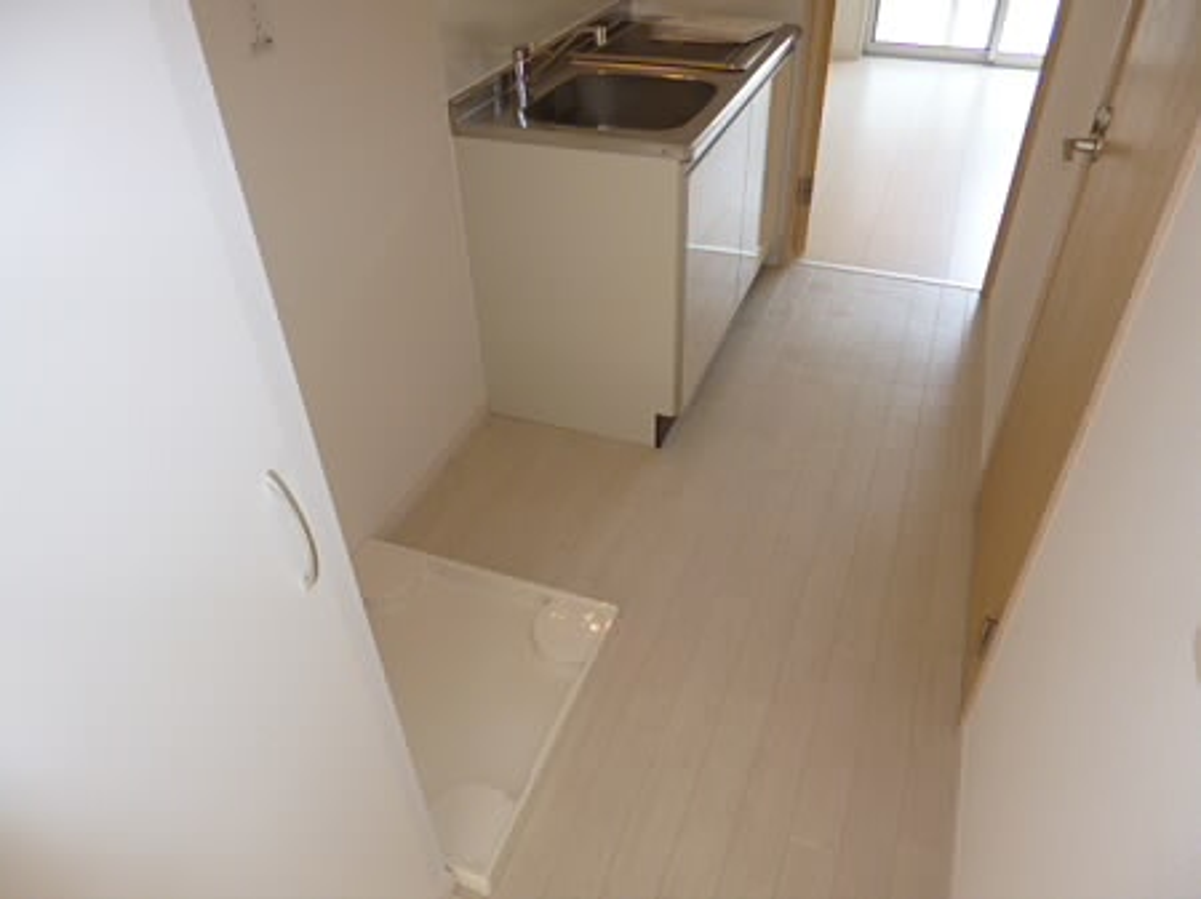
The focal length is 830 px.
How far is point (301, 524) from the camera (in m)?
0.742
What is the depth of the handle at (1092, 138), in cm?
155.0
